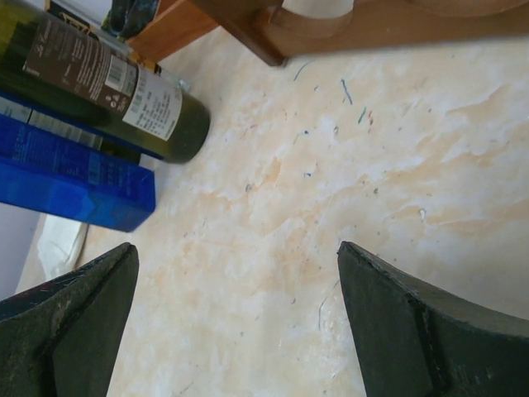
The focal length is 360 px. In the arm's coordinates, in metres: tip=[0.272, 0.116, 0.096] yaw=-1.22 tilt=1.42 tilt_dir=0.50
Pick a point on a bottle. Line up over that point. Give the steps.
Bottle: at (17, 53)
Going straight down, the gripper lands at: (347, 287)
Gap right in the picture ≈ -0.134 m
Gap up in the picture ≈ 0.158 m
Picture right, in the arm's axes = (cos(yaw), sin(yaw)) = (cos(-1.22), sin(-1.22)) = (0.344, -0.939)
Picture up, in the arm's axes = (-sin(yaw), cos(yaw)) = (0.939, 0.344)
Move = gap right × picture right + gap up × picture up = -0.134 × (0.344, -0.939) + 0.158 × (0.939, 0.344) = (0.102, 0.180) m
Goal = tip + move = (0.272, 0.116) + (0.102, 0.180) = (0.374, 0.296) m
Distance to move = √(0.102² + 0.180²) = 0.207 m
Lined up before the move (within 0.02 m)? 0.207 ≥ 0.02, so no
